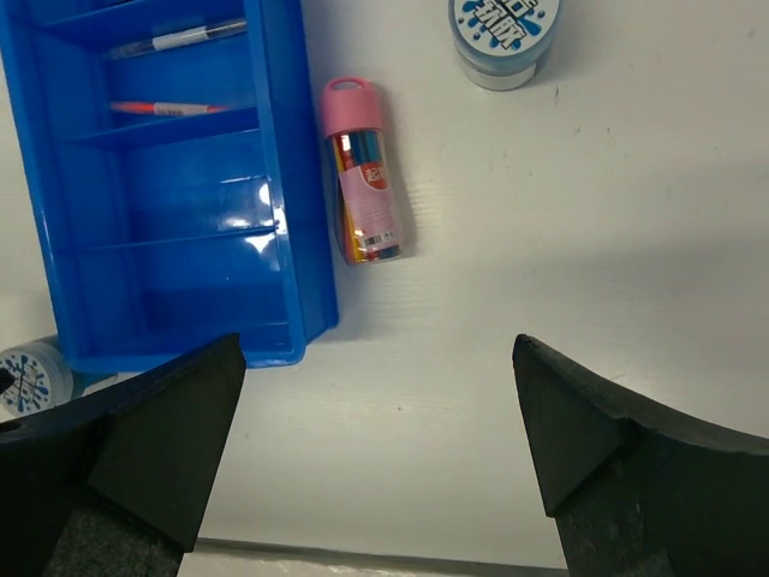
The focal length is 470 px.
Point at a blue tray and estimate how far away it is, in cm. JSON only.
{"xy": [183, 227], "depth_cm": 40.4}
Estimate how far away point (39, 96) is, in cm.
33.7
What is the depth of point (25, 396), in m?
0.39
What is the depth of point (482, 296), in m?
0.36
